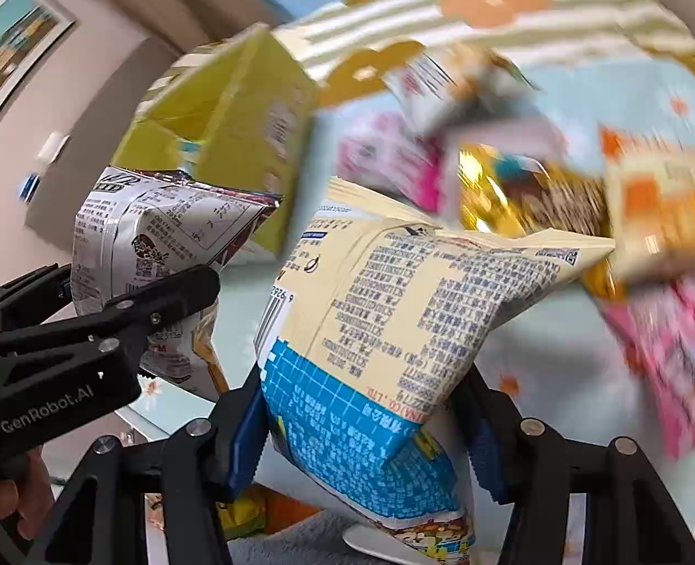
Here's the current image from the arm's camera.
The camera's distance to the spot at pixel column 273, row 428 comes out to 9.6 cm.
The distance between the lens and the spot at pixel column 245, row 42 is 30.3 cm.
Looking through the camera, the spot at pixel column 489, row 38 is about 52.6 cm away.
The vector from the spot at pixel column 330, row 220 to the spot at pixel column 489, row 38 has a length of 71.1 cm.
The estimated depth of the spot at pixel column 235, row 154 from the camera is 25.5 cm.
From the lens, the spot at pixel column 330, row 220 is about 10.8 cm away.
